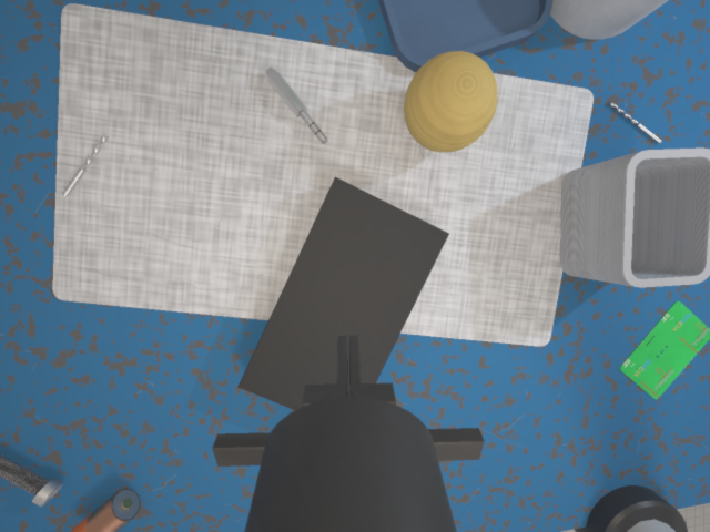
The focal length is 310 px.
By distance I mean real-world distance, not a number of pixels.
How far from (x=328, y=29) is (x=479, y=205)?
19.3cm

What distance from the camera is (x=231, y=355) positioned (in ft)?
0.905

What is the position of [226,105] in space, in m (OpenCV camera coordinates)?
(-0.104, -0.130, 0.254)

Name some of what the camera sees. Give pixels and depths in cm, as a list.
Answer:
- bolt [29, 481]: 26.2 cm
- box [343, 294]: 24.9 cm
- plug [293, 101]: 24.6 cm
- bin [658, 218]: 26.0 cm
- battery [111, 513]: 25.7 cm
- ball [450, 101]: 20.3 cm

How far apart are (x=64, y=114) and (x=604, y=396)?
53.6 centimetres

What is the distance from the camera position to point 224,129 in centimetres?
25.6

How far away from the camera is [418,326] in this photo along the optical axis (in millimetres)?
283

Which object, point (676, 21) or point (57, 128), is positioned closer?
point (57, 128)

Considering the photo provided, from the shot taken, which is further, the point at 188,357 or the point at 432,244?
the point at 188,357

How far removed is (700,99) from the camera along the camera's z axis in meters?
0.282

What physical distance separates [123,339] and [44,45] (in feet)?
0.785

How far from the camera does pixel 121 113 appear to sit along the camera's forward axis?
249mm

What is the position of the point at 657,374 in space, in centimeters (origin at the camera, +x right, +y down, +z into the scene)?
(29.5, 10.6, 30.5)

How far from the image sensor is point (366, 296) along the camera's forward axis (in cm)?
25.0

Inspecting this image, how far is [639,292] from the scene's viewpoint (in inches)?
11.66

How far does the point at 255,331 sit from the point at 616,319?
0.337 m

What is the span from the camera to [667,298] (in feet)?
0.980
